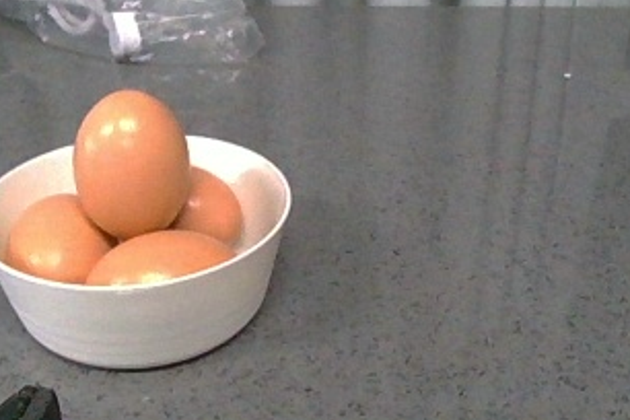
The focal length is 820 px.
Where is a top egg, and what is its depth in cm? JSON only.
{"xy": [130, 149], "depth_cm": 28.7}
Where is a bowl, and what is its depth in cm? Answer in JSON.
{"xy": [171, 322], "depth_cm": 27.6}
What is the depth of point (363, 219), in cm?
39.2
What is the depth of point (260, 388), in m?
0.288
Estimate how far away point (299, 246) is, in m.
0.371
